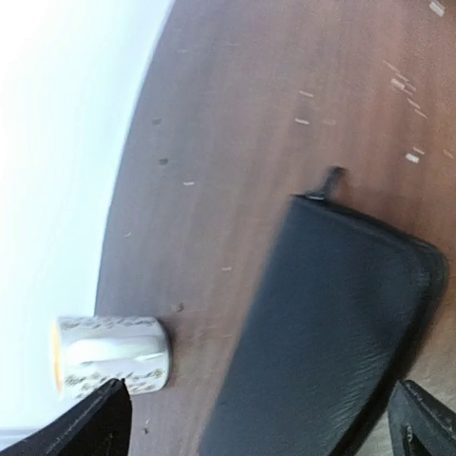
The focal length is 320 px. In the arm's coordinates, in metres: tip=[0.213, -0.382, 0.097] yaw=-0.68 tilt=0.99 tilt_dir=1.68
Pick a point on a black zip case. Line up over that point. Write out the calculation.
Black zip case: pixel (344, 324)
Going straight down, the gripper lands at: (354, 372)
Offset right in the image ~ -0.006 m
Offset up in the image ~ 0.022 m
Image right, in the arm's axes = (cos(yaw), sin(yaw)) = (cos(-0.68), sin(-0.68)) = (0.778, -0.629)
Image up, in the arm's axes = (-sin(yaw), cos(yaw)) = (0.629, 0.778)
Move = offset right * image right + offset up * image up = -0.006 * (0.778, -0.629) + 0.022 * (0.629, 0.778) = (0.009, 0.021) m
New position = tip + move = (0.213, -0.382) + (0.009, 0.021) = (0.222, -0.361) m
Distance to move = sqrt(0.009**2 + 0.021**2) = 0.023 m
Lined up already (within 0.02 m)? 0.023 >= 0.02, so no
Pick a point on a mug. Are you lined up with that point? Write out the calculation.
Mug: pixel (111, 354)
Going straight down, the gripper lands at: (354, 372)
Offset right in the image ~ -0.229 m
Offset up in the image ~ -0.023 m (as if seen from straight overhead; perspective puts the point's pixel above the landing spot)
Image right, in the arm's axes = (cos(yaw), sin(yaw)) = (cos(-0.68), sin(-0.68)) = (0.778, -0.629)
Image up, in the arm's axes = (-sin(yaw), cos(yaw)) = (0.629, 0.778)
Move = offset right * image right + offset up * image up = -0.229 * (0.778, -0.629) + (-0.023) * (0.629, 0.778) = (-0.193, 0.126) m
New position = tip + move = (0.213, -0.382) + (-0.193, 0.126) = (0.020, -0.256) m
Distance to move = sqrt((-0.193)**2 + 0.126**2) = 0.230 m
Lined up (within 0.02 m)? 0.230 >= 0.02, so no
